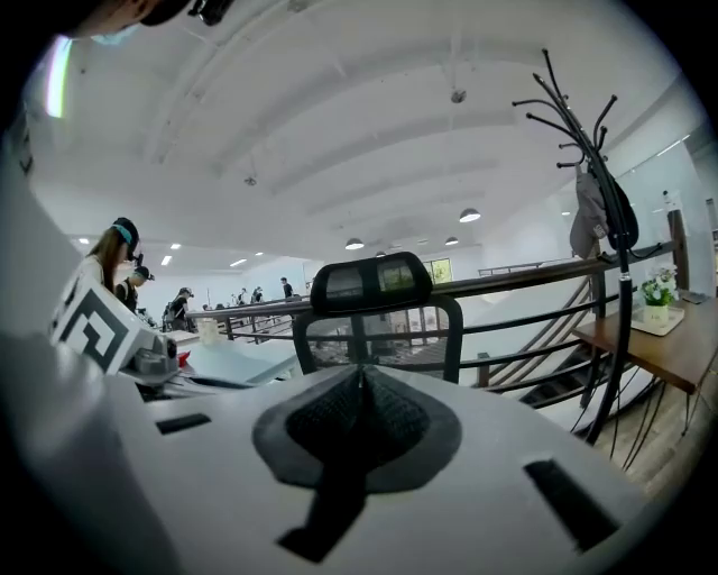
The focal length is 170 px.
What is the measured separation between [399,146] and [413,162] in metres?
0.516

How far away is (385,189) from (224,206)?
3.691m

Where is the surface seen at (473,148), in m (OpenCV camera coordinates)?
(2.229, -2.642, 2.443)

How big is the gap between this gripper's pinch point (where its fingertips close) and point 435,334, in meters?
0.438

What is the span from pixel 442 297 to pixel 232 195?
13.571 feet

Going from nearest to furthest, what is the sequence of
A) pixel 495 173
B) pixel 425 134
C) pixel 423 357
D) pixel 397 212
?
pixel 423 357, pixel 425 134, pixel 495 173, pixel 397 212

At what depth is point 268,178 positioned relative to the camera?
279.6 cm

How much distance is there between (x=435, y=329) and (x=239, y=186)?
398.9 centimetres

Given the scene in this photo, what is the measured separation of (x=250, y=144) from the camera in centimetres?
193.5

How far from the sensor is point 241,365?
2.304 feet

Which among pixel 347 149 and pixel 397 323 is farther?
pixel 347 149

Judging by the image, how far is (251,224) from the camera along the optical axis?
3.823 meters

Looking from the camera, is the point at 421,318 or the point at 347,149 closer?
the point at 421,318

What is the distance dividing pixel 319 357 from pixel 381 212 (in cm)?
468.7

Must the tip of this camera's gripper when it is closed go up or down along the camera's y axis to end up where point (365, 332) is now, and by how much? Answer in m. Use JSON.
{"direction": "down", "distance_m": 0.101}

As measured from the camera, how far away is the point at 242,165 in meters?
2.262

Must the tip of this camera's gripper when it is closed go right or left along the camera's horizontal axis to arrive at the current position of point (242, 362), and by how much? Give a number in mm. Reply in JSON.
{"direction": "left", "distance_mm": 626}

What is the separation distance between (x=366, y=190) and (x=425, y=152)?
1604 mm

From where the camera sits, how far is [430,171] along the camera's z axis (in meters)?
3.219

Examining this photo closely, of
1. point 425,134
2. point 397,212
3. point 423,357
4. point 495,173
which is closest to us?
point 423,357

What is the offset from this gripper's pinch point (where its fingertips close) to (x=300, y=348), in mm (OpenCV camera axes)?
(-184, 154, 385)

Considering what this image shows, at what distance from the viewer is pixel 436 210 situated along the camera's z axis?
4.424 meters

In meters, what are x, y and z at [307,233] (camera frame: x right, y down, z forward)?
(-1.645, -1.530, 4.987)

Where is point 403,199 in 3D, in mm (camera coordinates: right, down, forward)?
(1109, -2188, 4119)

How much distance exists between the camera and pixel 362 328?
50.4cm

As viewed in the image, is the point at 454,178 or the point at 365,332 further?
the point at 454,178

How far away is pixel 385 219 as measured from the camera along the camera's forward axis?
189.36 inches
